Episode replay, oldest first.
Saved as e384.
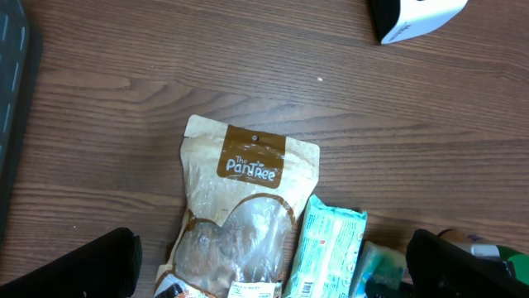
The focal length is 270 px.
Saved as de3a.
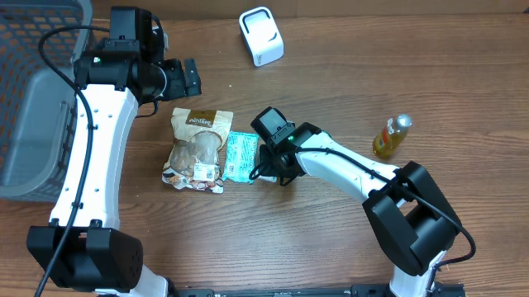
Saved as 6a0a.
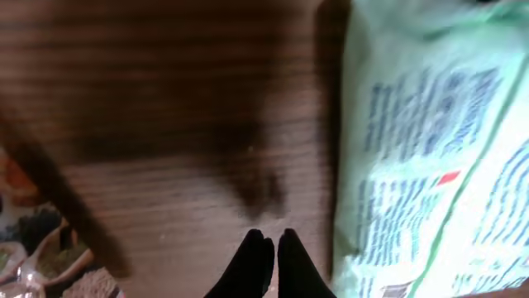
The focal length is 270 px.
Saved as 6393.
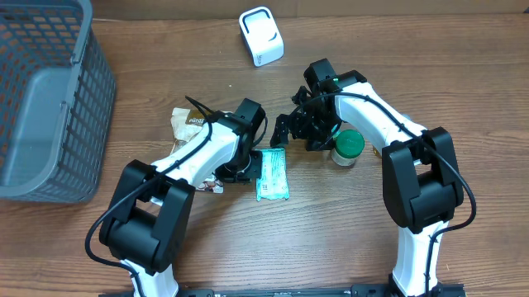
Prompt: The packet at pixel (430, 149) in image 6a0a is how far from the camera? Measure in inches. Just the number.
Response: 2.5

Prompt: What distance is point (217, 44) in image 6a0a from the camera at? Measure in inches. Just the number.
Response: 2.8

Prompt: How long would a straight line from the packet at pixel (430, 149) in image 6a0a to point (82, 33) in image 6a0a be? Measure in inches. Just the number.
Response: 3.5

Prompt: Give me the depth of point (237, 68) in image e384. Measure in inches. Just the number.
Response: 12.3

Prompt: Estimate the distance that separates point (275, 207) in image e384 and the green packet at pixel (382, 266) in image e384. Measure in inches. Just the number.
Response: 5.8

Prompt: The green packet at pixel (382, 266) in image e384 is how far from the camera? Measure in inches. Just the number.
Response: 12.3

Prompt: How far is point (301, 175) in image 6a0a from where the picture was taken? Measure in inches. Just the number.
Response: 3.7

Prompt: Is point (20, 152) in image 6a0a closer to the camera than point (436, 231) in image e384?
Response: Yes

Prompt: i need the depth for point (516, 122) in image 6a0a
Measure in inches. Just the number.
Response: 2.4

